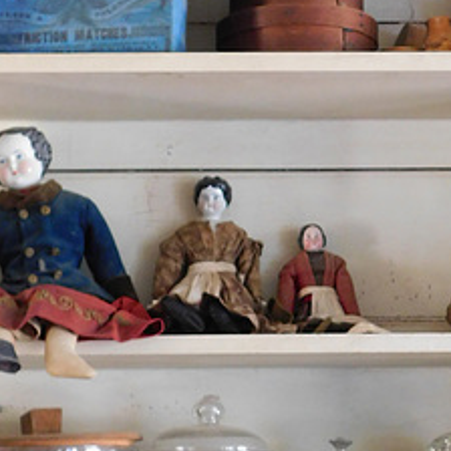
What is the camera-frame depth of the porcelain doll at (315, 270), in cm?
165.3
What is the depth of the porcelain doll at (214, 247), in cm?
164.1
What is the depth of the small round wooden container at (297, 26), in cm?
154.0
